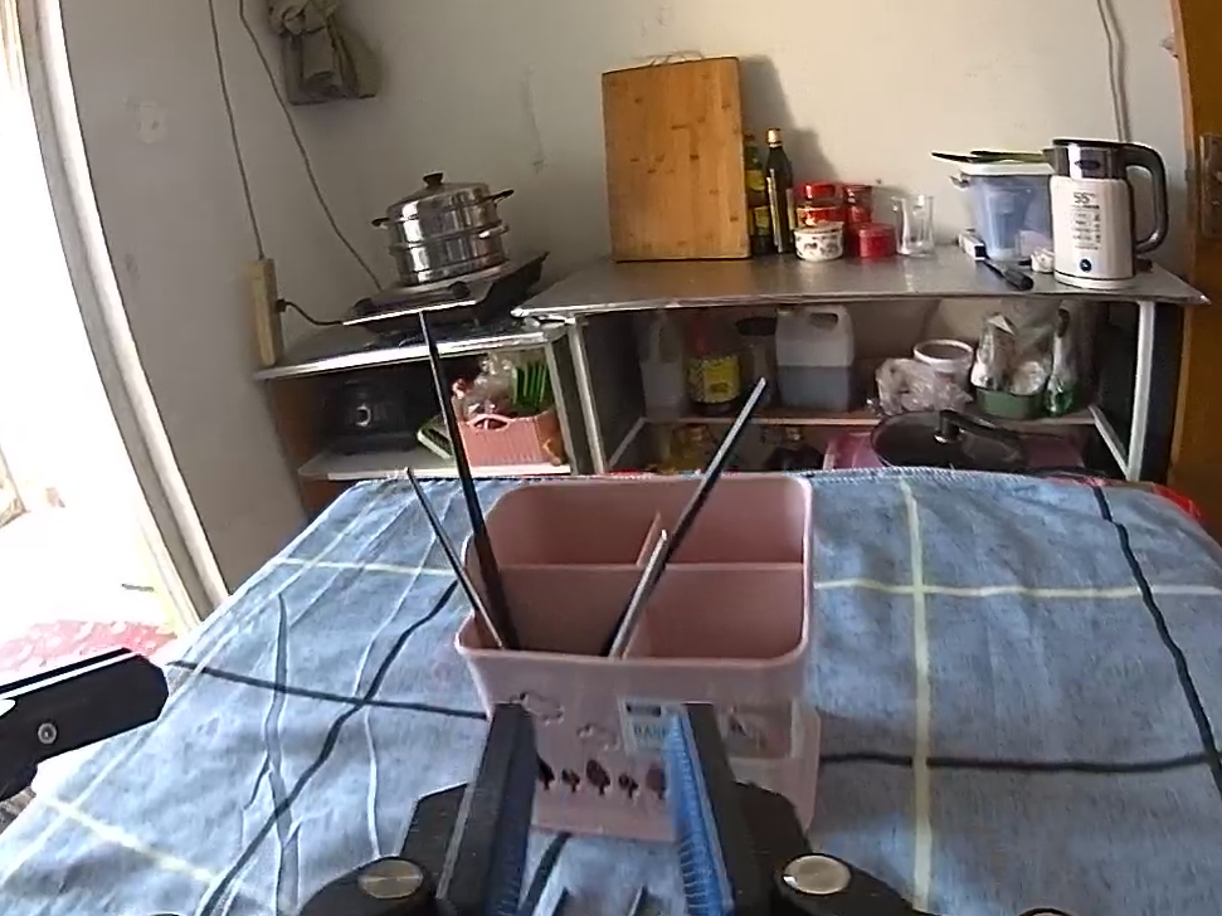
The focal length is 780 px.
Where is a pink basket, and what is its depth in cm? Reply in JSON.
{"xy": [723, 636], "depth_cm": 32.9}
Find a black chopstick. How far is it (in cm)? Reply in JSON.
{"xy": [485, 550], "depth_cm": 34.7}
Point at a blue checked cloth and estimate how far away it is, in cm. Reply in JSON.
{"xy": [1043, 687], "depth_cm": 36.6}
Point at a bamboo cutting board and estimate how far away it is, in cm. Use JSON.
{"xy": [673, 118], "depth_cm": 145.6}
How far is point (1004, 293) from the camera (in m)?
1.041
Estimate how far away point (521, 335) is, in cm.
133.7
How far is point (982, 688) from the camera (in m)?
0.379
